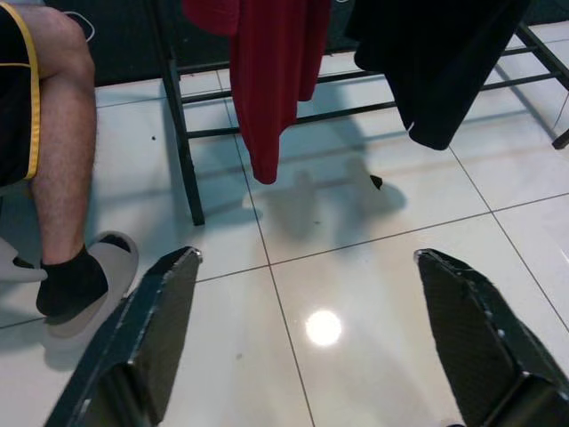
From where the camera sits, does point (216,348) lie nearer than point (147,220)?
yes

Any idea how far point (347,116) is from point (216,348)? Tell me briefly.
Between point (347,116) and point (216,348), the distance is 72.6 cm.

Which is the more faraway one, point (269,207) or point (347,116)? Use a full sentence.
Looking at point (269,207) and point (347,116), the one further back is point (347,116).

i need the depth for point (128,267)
Use a full sentence.
Relative to the camera, point (128,267) sits at a depth of 77.3 cm.

Give me the depth of point (545,242). Use a full sentence.
From the viewpoint of this photo, point (545,242) is 88.7 cm away.

how far apart point (269,207) and point (147,220)
Use a full sentence.
In the real scene, point (269,207) and point (147,220) are separated by 29.1 cm, point to point.

What is the depth value of point (320,255)? Tell me briefly.
The image puts point (320,255) at a depth of 83.7 cm.

